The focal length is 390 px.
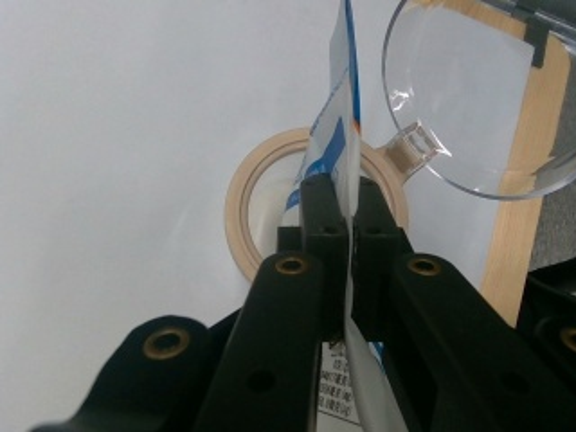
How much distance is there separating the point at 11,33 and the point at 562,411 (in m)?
0.341

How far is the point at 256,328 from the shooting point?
63 millimetres

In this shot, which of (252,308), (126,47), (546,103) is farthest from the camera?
(546,103)

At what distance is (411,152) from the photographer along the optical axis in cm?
16.3

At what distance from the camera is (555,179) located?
12.1 centimetres

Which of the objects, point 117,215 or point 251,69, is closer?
point 117,215

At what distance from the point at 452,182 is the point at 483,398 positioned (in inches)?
4.56

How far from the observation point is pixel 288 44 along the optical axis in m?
0.285

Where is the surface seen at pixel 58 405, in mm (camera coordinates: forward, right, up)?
(227, -129, -107)

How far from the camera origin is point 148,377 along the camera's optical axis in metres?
0.055

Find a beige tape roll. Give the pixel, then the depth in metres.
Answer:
(242,211), 0.163 metres

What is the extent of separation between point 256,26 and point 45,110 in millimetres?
153

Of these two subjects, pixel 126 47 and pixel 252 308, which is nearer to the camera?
pixel 252 308

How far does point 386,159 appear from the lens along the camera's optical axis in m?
0.175

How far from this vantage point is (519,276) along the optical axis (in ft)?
0.901

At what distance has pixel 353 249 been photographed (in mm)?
90

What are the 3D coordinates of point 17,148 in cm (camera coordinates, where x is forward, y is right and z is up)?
(25.3, -16.9, 4.2)

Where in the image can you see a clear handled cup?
(503, 99)

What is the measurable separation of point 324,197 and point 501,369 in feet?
0.214
